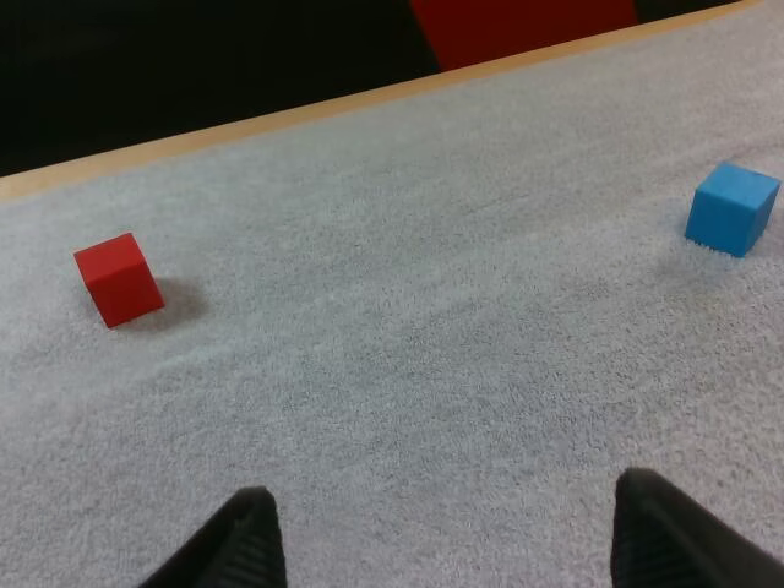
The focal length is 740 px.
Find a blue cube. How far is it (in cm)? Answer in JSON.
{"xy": [734, 208], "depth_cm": 45.6}
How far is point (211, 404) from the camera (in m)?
0.41
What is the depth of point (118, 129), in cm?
83.2
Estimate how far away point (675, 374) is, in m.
0.40
